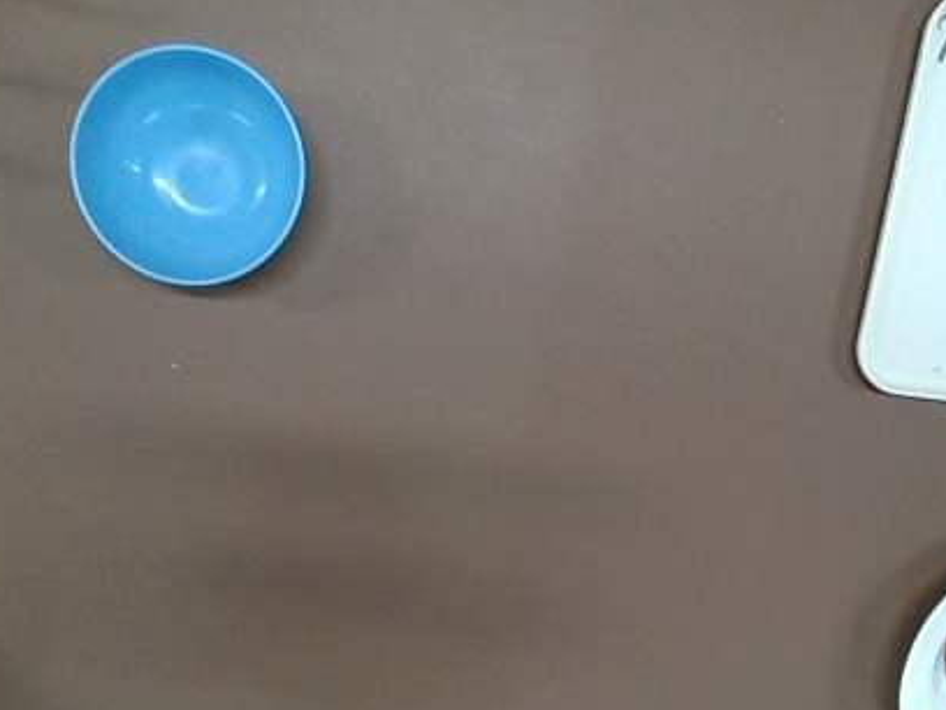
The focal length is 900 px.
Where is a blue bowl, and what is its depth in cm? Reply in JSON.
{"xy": [184, 147], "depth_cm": 54.7}
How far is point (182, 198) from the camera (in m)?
0.556
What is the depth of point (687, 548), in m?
0.641
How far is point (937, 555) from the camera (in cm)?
65.3
